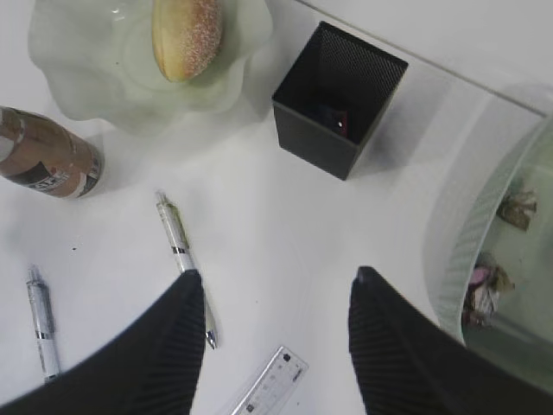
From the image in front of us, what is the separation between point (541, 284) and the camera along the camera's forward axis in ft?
1.181

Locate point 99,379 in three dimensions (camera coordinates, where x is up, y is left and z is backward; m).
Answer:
(-0.030, 0.029, -0.069)

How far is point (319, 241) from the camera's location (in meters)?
0.382

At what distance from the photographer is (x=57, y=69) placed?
383 mm

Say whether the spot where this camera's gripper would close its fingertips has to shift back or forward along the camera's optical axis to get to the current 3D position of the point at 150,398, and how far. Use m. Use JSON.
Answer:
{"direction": "back", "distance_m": 0.048}

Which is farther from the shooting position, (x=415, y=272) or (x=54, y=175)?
(x=415, y=272)

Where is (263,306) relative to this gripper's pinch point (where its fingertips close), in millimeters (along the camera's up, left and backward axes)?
(-76, 12, -252)

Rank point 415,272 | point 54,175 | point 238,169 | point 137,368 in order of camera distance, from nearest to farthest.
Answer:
point 137,368
point 54,175
point 415,272
point 238,169

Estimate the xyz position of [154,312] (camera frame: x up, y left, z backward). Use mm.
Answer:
(-26, 27, -93)

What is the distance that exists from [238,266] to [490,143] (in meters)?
0.255

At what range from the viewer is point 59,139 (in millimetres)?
341

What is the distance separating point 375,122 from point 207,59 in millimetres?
171

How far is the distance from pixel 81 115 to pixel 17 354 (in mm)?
218

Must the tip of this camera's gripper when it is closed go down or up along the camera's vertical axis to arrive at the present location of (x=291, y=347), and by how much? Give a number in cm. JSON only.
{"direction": "down", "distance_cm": 10.9}

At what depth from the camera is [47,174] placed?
1.104ft

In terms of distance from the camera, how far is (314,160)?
381 millimetres

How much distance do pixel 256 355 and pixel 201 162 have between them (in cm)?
18.1

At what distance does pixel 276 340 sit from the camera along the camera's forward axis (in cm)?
36.6

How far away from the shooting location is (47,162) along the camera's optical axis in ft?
1.085

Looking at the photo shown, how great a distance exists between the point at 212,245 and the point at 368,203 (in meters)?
0.147

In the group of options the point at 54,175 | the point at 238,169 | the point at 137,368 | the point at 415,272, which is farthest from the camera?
the point at 238,169

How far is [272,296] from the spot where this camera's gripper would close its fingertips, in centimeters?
26.2

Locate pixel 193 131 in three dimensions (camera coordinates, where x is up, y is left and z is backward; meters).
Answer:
(0.057, 0.083, -0.413)

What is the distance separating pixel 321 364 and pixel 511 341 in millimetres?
157

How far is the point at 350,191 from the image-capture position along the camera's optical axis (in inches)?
15.35

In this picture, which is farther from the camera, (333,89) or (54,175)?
(333,89)

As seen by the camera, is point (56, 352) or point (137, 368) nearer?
point (137, 368)
